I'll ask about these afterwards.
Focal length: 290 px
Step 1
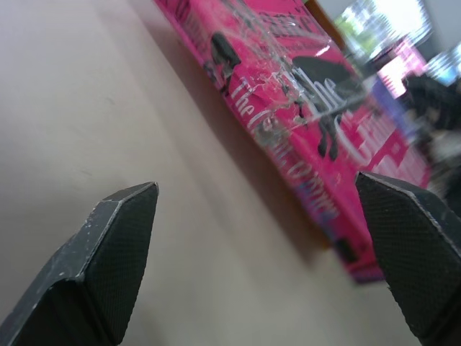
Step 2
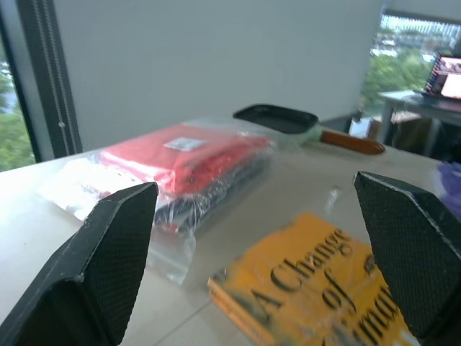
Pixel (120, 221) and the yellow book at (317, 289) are 20.3 cm apart.
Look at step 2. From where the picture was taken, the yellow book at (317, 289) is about 22.9 cm away.
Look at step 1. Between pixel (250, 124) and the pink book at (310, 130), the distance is 3.5 cm.
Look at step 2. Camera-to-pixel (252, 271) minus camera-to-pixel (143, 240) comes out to 16.3 cm.
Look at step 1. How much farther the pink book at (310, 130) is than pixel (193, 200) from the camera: 2.8 cm.
